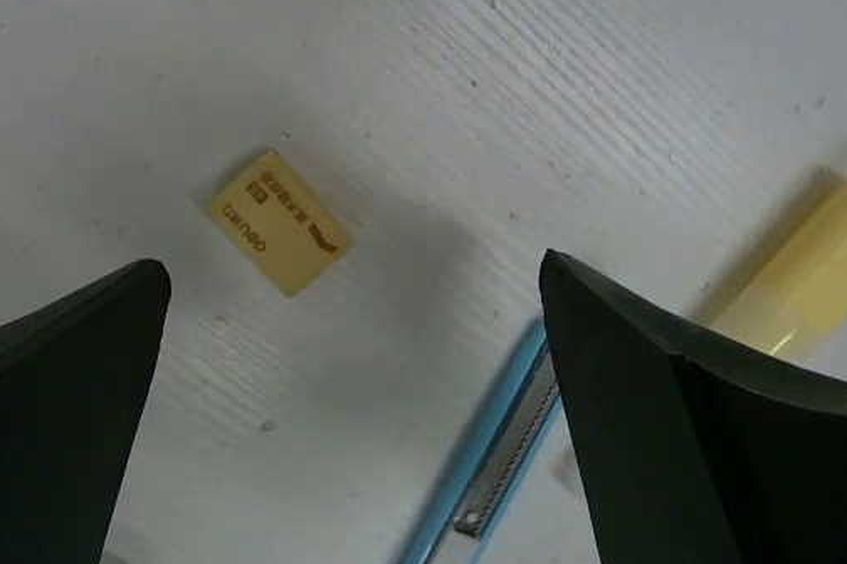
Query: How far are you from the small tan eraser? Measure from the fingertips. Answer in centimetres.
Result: Approx. 3.0 cm
